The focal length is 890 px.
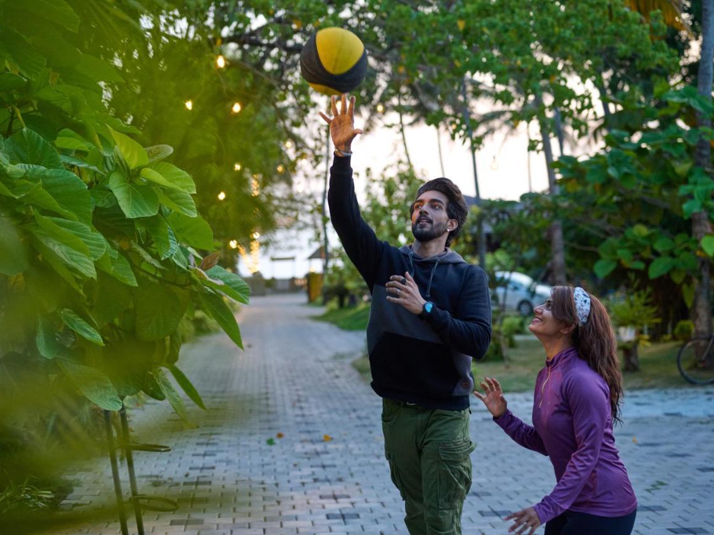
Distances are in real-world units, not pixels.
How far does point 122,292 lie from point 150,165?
53cm

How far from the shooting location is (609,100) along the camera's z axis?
41.4 ft

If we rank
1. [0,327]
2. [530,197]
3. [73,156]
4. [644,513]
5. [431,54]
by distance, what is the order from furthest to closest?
[530,197] > [431,54] > [644,513] > [73,156] > [0,327]

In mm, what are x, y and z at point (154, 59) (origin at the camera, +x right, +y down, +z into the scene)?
(-734, -752, 3197)

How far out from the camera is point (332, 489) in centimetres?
687

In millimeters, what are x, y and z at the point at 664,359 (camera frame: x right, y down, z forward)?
(5451, 1635, 15760)

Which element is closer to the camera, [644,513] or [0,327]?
[0,327]

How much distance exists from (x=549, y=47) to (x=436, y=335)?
8880mm

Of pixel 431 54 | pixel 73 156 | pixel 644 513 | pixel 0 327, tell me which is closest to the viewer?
pixel 0 327

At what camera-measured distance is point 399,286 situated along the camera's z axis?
329cm

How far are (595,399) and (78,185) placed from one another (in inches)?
74.4

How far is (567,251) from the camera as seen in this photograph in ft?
59.8

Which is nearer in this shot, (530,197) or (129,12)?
(129,12)

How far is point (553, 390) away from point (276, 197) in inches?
131

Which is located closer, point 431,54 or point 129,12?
point 129,12

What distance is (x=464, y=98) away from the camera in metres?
14.4

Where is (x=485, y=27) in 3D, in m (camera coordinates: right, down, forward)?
(1.56, -2.92, 10.79)

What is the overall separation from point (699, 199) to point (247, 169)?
29.5 ft

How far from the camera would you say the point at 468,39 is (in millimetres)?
11087

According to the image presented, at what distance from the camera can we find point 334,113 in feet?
11.7

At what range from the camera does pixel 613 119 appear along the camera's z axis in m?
13.4

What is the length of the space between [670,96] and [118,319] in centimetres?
1078

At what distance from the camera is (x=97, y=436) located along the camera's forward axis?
656cm
